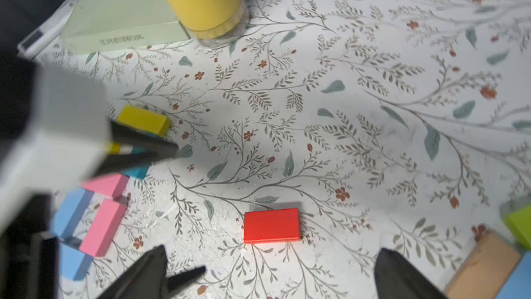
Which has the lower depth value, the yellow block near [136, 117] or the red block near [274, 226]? The red block.
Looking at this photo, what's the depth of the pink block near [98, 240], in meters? 0.31 m.
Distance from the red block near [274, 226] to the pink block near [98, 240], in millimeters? 221 mm.
